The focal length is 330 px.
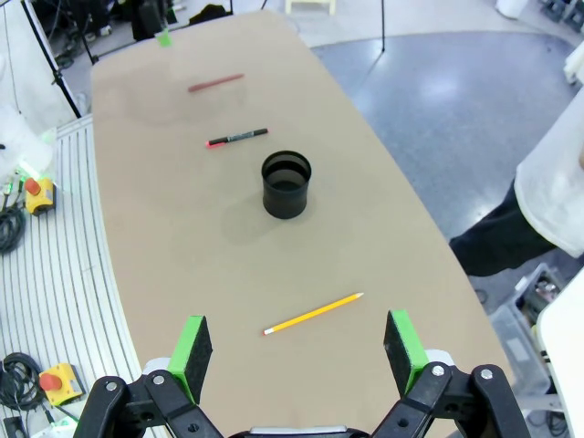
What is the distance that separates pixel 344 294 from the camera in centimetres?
55.2

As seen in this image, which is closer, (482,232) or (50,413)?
(50,413)

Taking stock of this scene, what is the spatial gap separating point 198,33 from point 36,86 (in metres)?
1.415

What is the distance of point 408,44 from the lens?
7.919ft

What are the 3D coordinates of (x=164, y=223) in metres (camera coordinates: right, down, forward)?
(-0.239, -0.009, 0.593)

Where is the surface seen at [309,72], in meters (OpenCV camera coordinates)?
(0.045, -0.393, 0.777)

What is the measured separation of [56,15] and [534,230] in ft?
11.872

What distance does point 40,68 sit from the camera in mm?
1388

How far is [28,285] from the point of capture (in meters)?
0.650

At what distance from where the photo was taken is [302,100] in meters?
0.733

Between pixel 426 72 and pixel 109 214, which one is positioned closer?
pixel 109 214

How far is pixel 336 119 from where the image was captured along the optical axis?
71.2 cm

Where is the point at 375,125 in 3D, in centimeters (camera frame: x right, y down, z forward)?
(52.4, -64.3, 197.4)

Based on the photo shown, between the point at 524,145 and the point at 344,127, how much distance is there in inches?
84.06

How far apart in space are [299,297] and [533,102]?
303.2 cm

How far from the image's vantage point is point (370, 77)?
7.149 feet

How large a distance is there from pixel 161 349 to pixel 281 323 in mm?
208

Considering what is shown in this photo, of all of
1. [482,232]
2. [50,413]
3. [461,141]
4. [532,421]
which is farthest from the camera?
[461,141]

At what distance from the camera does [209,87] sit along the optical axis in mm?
745

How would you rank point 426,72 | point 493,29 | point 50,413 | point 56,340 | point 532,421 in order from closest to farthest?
point 50,413 → point 56,340 → point 532,421 → point 426,72 → point 493,29

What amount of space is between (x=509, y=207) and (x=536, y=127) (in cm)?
201.8

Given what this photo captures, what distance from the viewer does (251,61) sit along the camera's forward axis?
0.790 metres

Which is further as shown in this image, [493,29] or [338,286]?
[493,29]
